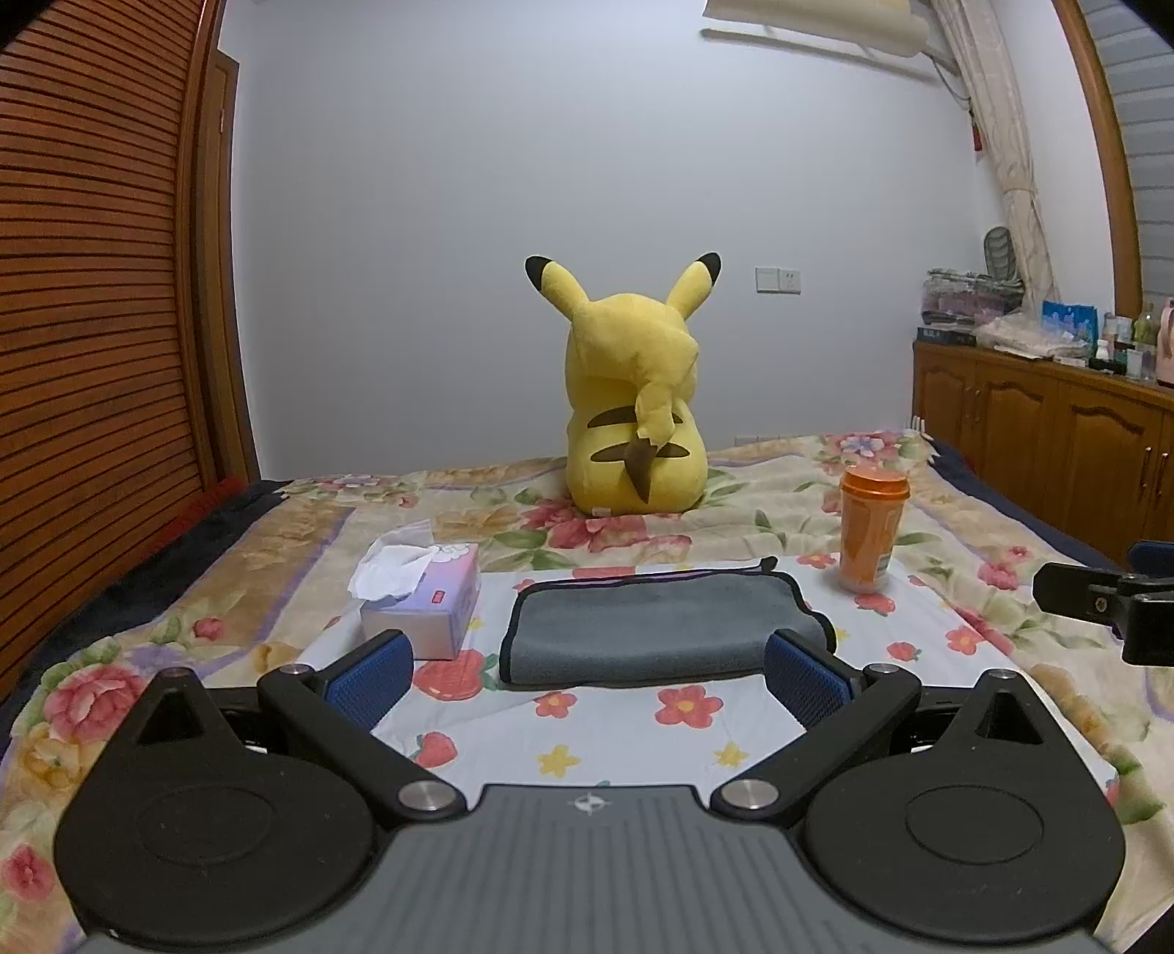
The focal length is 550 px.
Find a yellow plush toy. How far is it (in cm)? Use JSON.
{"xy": [634, 388], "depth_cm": 82.8}
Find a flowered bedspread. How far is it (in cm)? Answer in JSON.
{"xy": [990, 514], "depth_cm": 78.2}
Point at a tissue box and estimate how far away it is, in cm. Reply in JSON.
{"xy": [425, 601], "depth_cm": 48.4}
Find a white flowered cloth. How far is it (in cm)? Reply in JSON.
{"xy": [630, 726], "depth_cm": 40.0}
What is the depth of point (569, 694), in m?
0.438
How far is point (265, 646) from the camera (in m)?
0.519
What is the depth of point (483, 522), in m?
0.894
